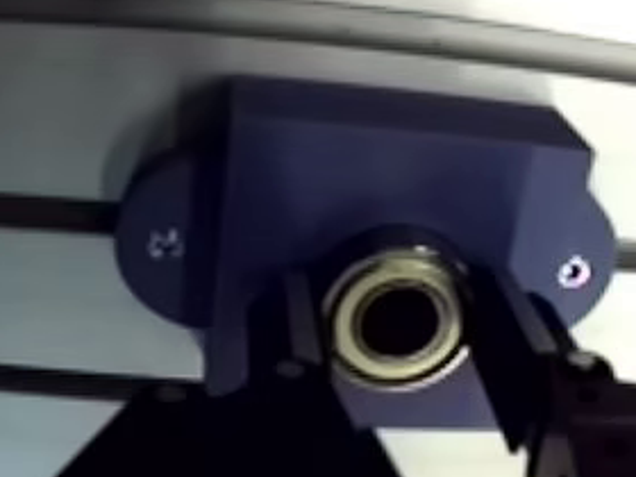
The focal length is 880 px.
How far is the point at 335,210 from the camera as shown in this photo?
0.567 ft

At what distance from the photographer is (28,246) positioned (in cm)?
19.8

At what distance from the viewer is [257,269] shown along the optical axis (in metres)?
0.18

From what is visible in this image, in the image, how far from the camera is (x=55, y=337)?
8.31 inches

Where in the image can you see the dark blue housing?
(264,187)

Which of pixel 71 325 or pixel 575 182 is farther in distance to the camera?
pixel 71 325

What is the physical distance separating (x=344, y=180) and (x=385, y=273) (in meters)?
0.02

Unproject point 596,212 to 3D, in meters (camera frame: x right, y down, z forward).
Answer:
(0.066, -0.006, 0.199)

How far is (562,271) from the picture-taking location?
20.6 cm

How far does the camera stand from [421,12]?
0.18m

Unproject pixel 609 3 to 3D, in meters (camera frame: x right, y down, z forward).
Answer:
(0.066, -0.052, 0.182)

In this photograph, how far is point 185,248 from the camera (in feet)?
0.62

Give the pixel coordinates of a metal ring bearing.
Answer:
(405, 307)

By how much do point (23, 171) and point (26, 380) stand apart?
63mm

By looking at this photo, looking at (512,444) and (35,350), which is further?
(35,350)

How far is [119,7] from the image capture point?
0.586ft

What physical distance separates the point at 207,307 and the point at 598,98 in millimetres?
101

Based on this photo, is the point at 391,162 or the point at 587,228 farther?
the point at 587,228

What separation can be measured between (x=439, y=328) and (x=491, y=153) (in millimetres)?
38
